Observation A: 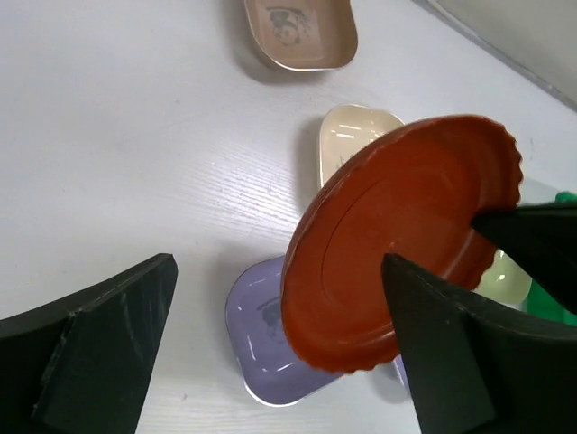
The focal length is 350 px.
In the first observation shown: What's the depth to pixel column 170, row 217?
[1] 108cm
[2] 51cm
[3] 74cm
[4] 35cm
4
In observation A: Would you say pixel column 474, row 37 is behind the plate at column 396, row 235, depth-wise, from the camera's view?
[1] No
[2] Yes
2
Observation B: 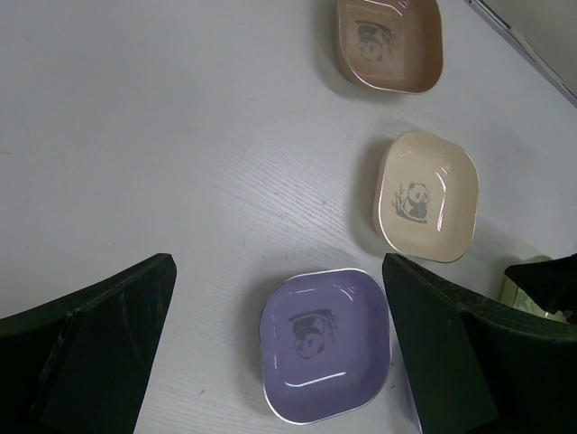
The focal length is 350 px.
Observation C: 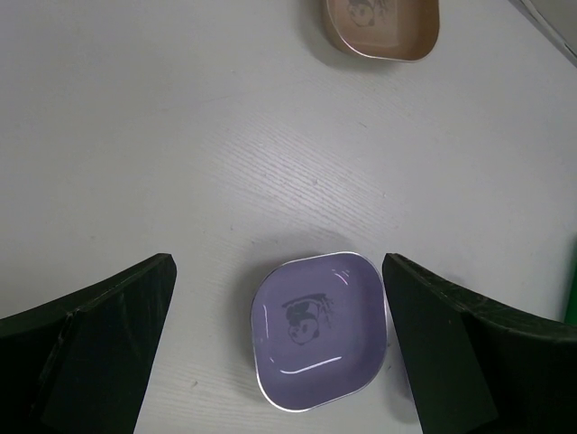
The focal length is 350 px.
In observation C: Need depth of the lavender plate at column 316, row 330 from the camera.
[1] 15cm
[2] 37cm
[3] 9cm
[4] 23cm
2
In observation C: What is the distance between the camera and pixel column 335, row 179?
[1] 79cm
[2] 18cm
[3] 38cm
3
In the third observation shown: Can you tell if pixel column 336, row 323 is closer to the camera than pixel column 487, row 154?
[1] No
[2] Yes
2
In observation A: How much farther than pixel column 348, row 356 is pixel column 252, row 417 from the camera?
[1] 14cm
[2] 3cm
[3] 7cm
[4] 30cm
1
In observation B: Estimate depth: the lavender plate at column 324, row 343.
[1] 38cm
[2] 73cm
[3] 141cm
1
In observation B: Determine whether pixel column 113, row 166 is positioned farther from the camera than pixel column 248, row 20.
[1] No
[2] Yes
1
